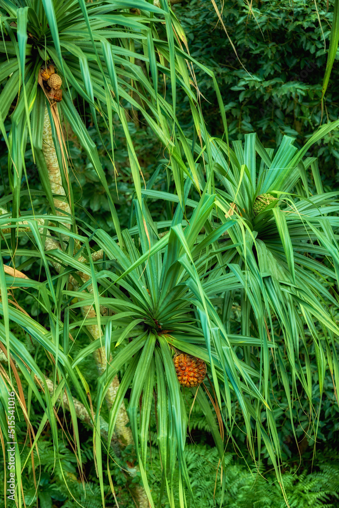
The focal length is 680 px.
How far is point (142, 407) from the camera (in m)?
3.004
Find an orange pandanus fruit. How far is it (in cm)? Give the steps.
Location: (189, 370)
Opposite edges: (177, 354), (199, 383)
Span in the image = √((199 - 177)² + (383 - 354)²) = 36 px
Actual span ≈ 17.0 cm
Depth = focal length · actual span / span in the image = 680 · 17.0 / 36 = 321.1 cm
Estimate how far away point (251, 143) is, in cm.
377.0
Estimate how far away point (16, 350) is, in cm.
280.2
